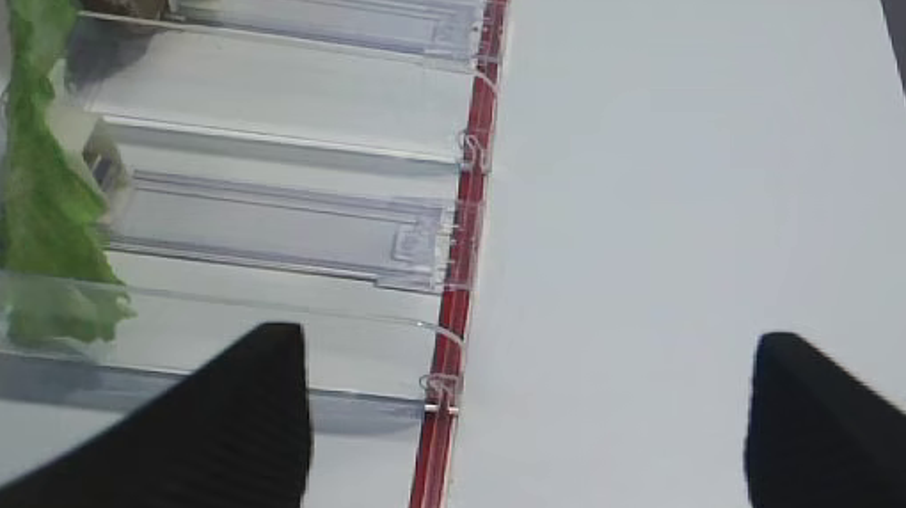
distance from fingertips to the green lettuce leaf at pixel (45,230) = 196mm
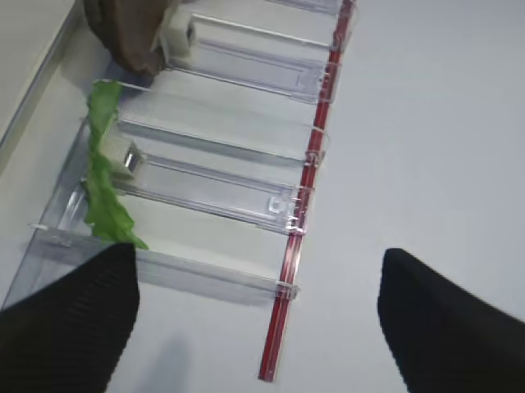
distance from fingertips to the green lettuce leaf = 173mm
